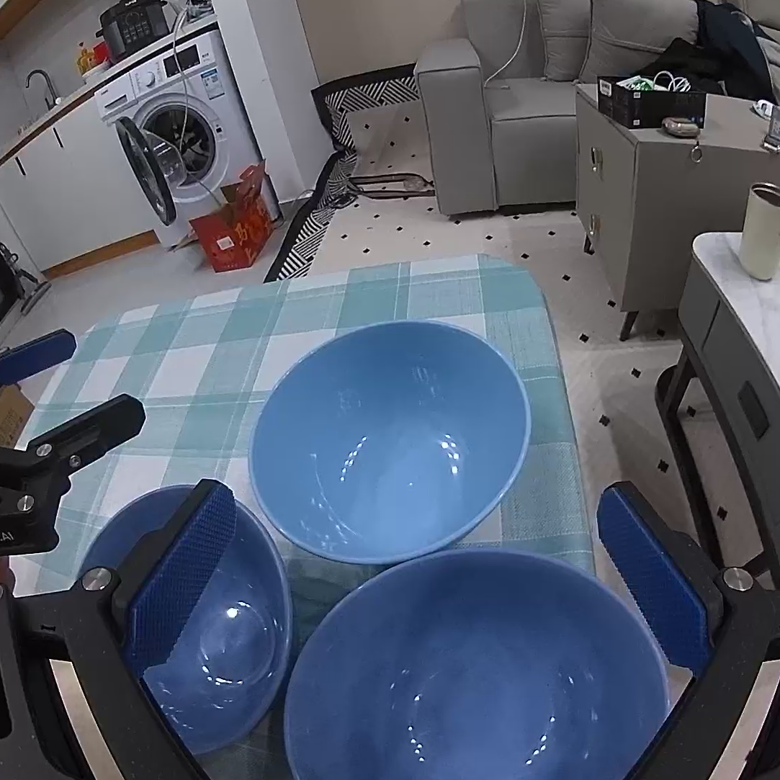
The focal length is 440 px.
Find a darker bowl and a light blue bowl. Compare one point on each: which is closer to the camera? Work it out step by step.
Darker bowl: at (476, 678), depth ≈ 19.8 cm
Light blue bowl: at (390, 441), depth ≈ 32.0 cm
Compare the depths: 19.8 < 32.0
Answer: darker bowl
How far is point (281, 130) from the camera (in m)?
1.41
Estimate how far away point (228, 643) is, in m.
0.24
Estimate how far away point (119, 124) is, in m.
1.10
